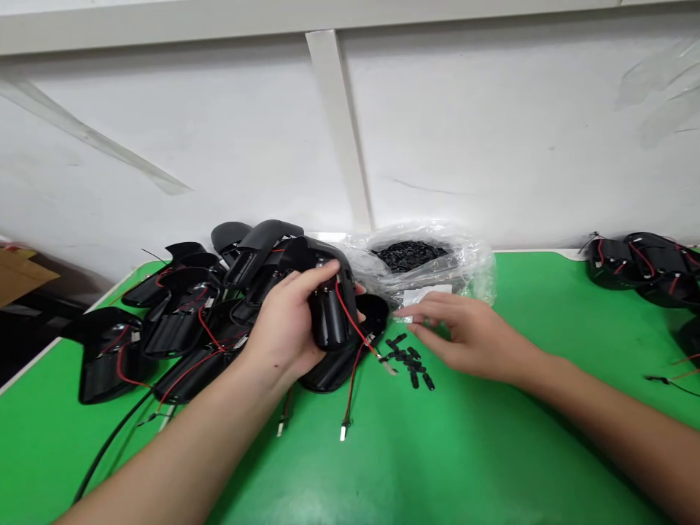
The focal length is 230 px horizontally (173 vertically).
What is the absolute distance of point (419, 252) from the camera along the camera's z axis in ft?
1.206

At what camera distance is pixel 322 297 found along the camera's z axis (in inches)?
8.61

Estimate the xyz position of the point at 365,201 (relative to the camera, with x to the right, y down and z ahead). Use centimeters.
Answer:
(2.4, -11.7, 33.2)

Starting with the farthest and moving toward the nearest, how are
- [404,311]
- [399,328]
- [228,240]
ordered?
1. [228,240]
2. [399,328]
3. [404,311]

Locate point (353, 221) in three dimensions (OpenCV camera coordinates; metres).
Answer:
(0.008, -0.085, 0.365)

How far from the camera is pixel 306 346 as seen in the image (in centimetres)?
19.9

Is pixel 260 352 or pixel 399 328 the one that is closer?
pixel 260 352

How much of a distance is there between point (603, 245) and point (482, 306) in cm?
30.5

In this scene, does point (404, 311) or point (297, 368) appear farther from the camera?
point (404, 311)

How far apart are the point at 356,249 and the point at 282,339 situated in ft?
0.618

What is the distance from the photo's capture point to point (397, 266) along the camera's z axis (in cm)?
33.8

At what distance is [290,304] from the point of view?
0.615 feet

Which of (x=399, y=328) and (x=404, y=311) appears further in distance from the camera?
(x=399, y=328)

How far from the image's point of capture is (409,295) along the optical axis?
29.3cm

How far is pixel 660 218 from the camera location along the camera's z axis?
30.8 cm

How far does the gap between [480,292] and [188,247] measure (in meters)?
0.455

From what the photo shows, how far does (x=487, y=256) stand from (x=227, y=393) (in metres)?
0.334

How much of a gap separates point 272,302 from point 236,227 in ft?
0.760

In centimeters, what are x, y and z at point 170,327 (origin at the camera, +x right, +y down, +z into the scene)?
(-20.6, 10.1, 31.4)

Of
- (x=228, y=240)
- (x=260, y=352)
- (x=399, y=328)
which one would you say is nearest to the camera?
(x=260, y=352)

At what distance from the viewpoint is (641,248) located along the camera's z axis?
0.281 m

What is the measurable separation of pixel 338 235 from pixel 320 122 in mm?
188

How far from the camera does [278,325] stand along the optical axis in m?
0.184
